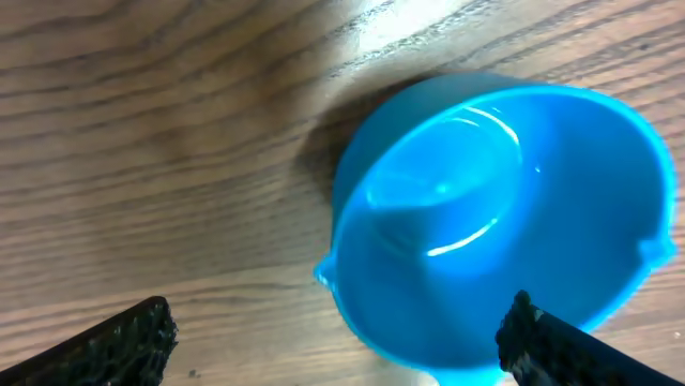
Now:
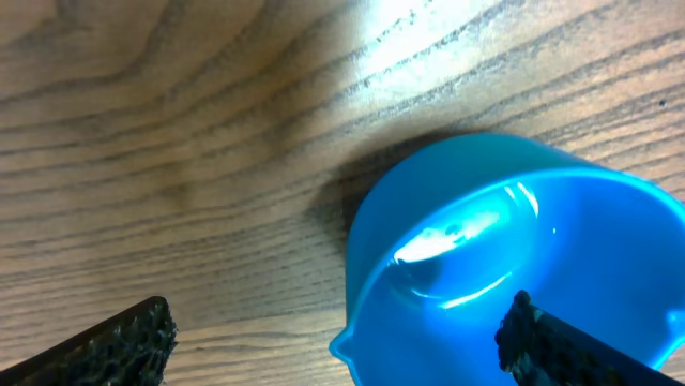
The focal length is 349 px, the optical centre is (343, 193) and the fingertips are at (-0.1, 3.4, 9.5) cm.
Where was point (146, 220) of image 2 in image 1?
[138, 167]
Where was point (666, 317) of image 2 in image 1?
[636, 247]
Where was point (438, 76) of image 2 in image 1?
[422, 19]
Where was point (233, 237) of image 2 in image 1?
[223, 185]
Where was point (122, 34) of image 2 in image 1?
out of view
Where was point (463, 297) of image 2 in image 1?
[450, 245]
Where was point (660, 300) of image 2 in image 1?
[631, 231]
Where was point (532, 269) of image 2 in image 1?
[516, 215]
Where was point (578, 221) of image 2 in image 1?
[558, 153]
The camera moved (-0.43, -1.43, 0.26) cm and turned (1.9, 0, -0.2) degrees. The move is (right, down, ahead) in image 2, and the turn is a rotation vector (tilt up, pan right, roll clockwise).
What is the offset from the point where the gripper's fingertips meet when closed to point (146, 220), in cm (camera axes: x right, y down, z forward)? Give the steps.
Match in image 1: (138, 167)
Lens distortion: small
With the camera's turn undone = (138, 167) rotated by (-1.9, 0, 0.2) degrees = (138, 178)
Disparity in y = 178 − 220 = -42 px
Pixels from centre = 178 − 193 = -15 px
Depth = (focal length × move down − pixels from centre × move ahead) ÷ disparity = (349 × (-1.43) − (-15) × 0.26) ÷ (-42) = (-499.07 − (-3.9)) ÷ (-42) = -495.17 ÷ (-42) = 11.8 cm
Right of the camera = (x − centre x) × depth ÷ focal length = (146 − 343) × 11.8 ÷ 349 = -6.7 cm
Down from the camera = (y − centre y) × depth ÷ focal length = (220 − 193) × 11.8 ÷ 349 = 0.9 cm
Offset = (right, down, depth) − fingertips = (-6.7, 0.9, 11.8) − (-0.1, 3.4, 9.5) = (-6.6, -2.5, 2.3) cm
Would closing now pinch that exact spot? no
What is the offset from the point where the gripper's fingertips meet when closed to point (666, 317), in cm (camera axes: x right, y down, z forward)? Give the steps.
Match in image 1: (636, 247)
Lens distortion: small
With the camera's turn undone = (636, 247) rotated by (-1.9, 0, 0.2) degrees = (637, 260)
Disparity in y = 260 − 317 = -57 px
Pixels from centre = 260 − 193 = 67 px
Depth = (focal length × move down − pixels from centre × move ahead) ÷ disparity = (349 × (-1.43) − 67 × 0.26) ÷ (-57) = (-499.07 − 17.42) ÷ (-57) = -516.49 ÷ (-57) = 9.1 cm
Right of the camera ≈ 8.5 cm
Down from the camera ≈ 3.3 cm
Offset = (right, down, depth) − fingertips = (8.5, 3.3, 9.1) − (-0.1, 3.4, 9.5) = (8.6, -0.1, -0.4) cm
Would closing now pinch that exact spot? no
